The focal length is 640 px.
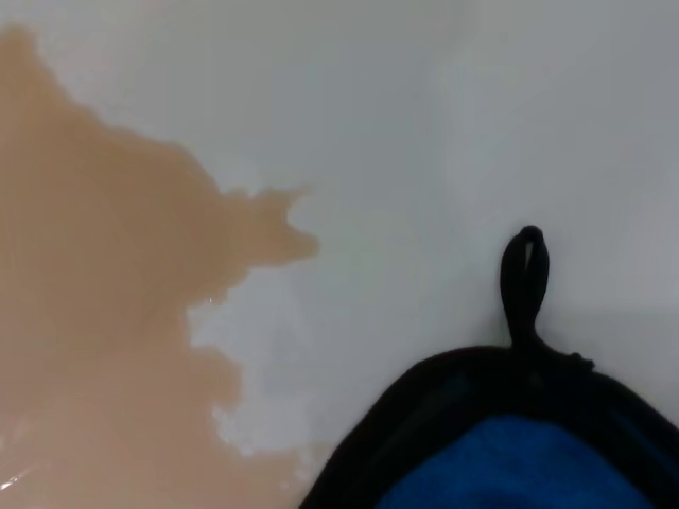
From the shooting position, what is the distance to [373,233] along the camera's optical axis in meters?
0.20

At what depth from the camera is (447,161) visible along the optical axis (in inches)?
8.27

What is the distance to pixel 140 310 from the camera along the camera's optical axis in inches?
7.41

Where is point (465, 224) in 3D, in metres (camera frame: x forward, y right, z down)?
(0.205, 0.038, -0.010)

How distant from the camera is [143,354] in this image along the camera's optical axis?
186 millimetres

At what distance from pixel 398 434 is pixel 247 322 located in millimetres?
54

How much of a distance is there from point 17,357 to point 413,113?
0.14 metres

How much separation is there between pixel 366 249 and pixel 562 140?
0.254 feet

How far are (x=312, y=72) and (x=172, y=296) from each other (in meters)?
0.09

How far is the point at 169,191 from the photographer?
0.20m

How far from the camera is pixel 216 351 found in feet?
0.61

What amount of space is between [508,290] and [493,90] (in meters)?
0.07

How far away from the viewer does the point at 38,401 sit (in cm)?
17.9

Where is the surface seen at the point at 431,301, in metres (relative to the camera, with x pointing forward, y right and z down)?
(0.197, 0.026, 0.014)

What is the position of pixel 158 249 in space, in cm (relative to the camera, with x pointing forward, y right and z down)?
(19.3, -5.6, -0.2)

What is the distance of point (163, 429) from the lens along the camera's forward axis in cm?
18.1

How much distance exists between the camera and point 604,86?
22.4 centimetres

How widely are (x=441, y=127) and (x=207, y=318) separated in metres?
0.10
